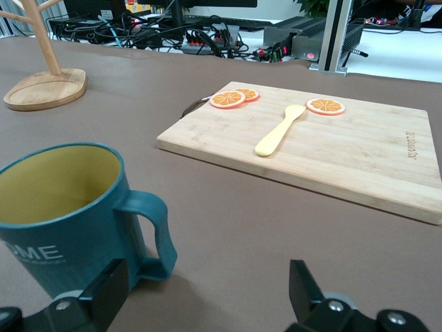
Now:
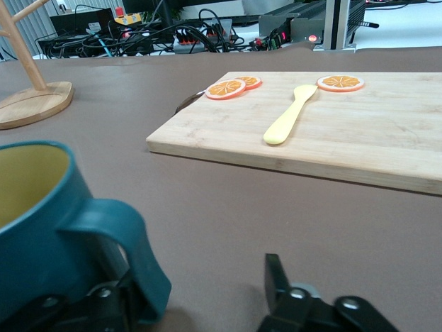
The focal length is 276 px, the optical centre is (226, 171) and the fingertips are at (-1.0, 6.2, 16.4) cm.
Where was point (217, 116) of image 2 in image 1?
[218, 124]
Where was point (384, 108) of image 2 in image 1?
[355, 135]
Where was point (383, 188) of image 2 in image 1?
[341, 200]
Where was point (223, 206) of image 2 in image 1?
[217, 201]
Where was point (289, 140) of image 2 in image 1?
[275, 153]
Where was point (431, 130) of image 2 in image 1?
[386, 158]
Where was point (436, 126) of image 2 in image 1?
[391, 155]
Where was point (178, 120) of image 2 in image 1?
[185, 124]
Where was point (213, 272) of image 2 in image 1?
[206, 250]
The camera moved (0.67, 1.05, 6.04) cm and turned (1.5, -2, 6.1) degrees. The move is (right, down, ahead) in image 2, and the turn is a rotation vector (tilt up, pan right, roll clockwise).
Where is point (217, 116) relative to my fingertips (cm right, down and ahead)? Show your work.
Same point in image 1: (218, 124)
Lens distortion: small
With the camera's turn undone = (218, 124) rotated by (-1.5, 2, -6.1) degrees = (223, 132)
Parallax in y = 132 - 116 = 16 px
Pixels from centre = 132 - 171 = -39 px
Depth = (focal length · move down - pixels from centre · move ahead) / parallax = (276 · 1.05 - (-39) · 6.04) / 16 = (289.8 - (-235.56)) / 16 = 525.36 / 16 = 32.8 cm
Right of the camera = (x - centre x) · depth / focal length = (217 - 226) · 32.8 / 276 = -1.1 cm
Down from the camera = (y - centre y) · depth / focal length = (116 - 171) · 32.8 / 276 = -6.5 cm
From the fingertips = (right, down, depth) - fingertips = (-1.1, -6.5, 32.8) - (-1.0, 6.2, 16.4) = (-0.1, -12.7, 16.4) cm
Between the fingers? no
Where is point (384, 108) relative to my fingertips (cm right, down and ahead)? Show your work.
Same point in image 1: (355, 135)
Lens distortion: small
With the camera's turn undone = (355, 135) rotated by (-1.5, 2, -6.1) degrees = (362, 128)
Parallax in x = 362 - 384 = -22 px
Pixels from centre = 362 - 226 = 136 px
Depth = (focal length · move right - pixels from centre · move ahead) / parallax = (276 · 0.67 - 136 · 6.04) / (-22) = (184.92 - 821.44) / (-22) = -636.52 / (-22) = 28.9 cm
Right of the camera ≈ 16.8 cm
Down from the camera ≈ -6.7 cm
From the fingertips = (right, down, depth) - fingertips = (16.8, -6.7, 28.9) - (-1.0, 6.2, 16.4) = (17.8, -12.9, 12.5) cm
Between the fingers? no
